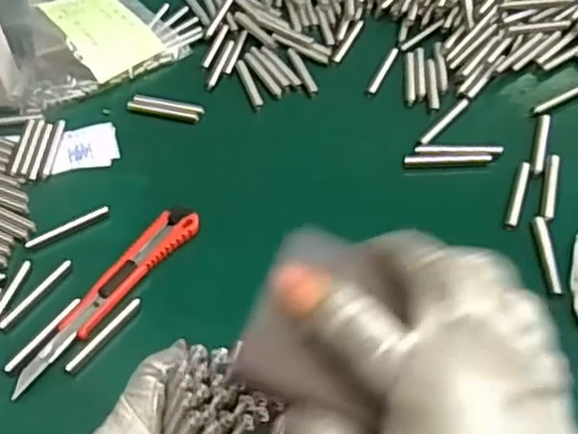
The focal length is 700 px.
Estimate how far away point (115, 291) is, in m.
0.422
